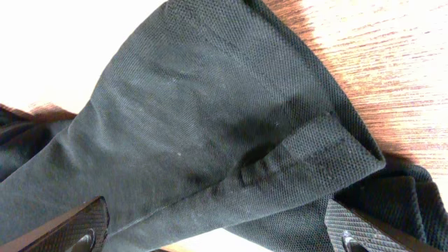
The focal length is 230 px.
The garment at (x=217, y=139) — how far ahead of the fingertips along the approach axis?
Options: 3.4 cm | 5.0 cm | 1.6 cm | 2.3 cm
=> 3.4 cm
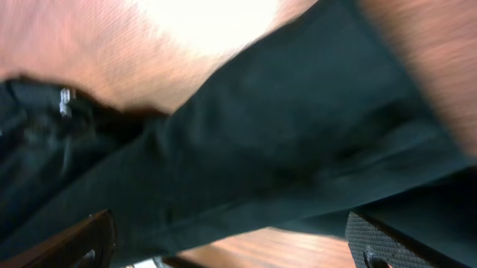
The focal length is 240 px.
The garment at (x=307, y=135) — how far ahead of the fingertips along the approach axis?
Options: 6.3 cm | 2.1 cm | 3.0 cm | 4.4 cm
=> 6.3 cm
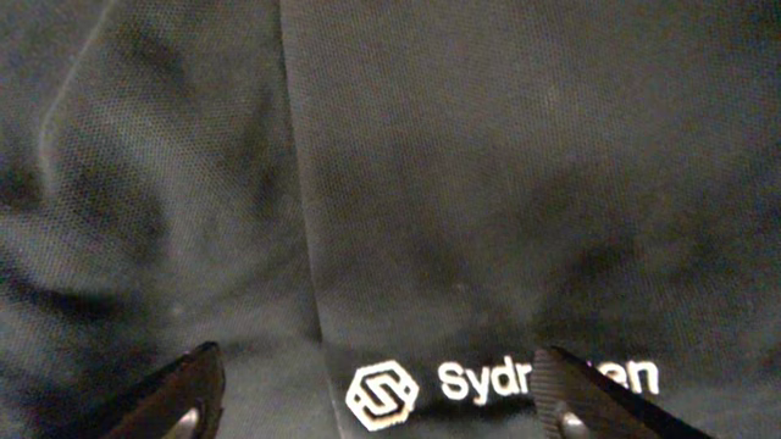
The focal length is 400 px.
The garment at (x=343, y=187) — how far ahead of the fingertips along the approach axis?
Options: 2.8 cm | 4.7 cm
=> 2.8 cm
